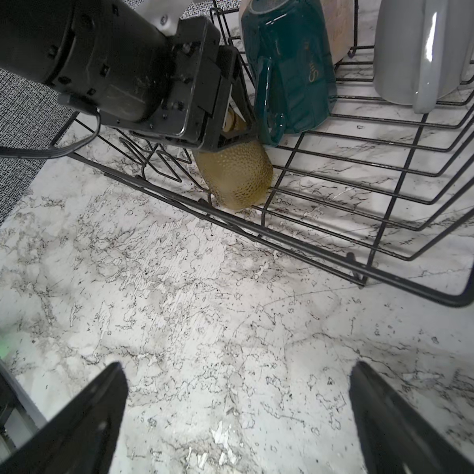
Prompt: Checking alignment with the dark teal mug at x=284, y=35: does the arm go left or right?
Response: Right

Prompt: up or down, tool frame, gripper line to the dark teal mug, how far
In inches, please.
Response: Up 4.9 inches

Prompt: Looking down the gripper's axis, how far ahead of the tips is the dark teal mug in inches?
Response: Approx. 8.3 inches

